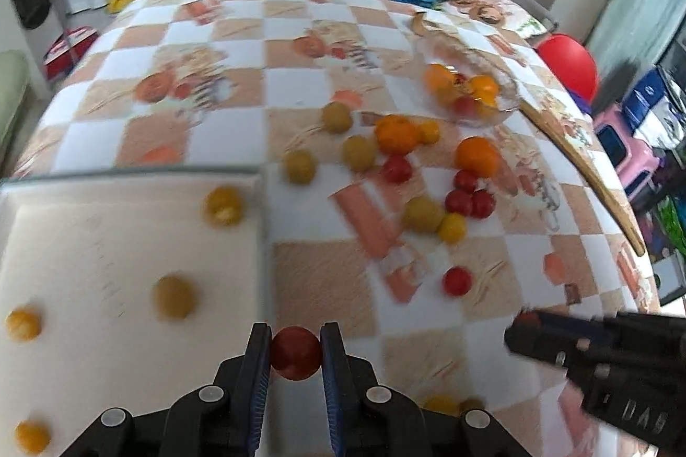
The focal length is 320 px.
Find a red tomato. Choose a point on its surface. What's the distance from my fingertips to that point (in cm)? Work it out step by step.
Where the fingertips would meet: pixel (295, 333), depth: about 13.1 cm
Red tomato: pixel (294, 353), depth: about 11.0 cm
Forward = object depth - fingertip depth = 11.0 - 13.1 = -2.1 cm
Right of the fingertips: about 0.0 cm
Down from the fingertips: about 0.2 cm
Total distance = sqrt(forward^2 + right^2 + down^2) = sqrt((-2.1)^2 + 0.0^2 + 0.2^2) = 2.1 cm
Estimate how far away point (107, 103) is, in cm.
25.4
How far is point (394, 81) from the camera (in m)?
0.301
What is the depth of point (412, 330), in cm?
19.2
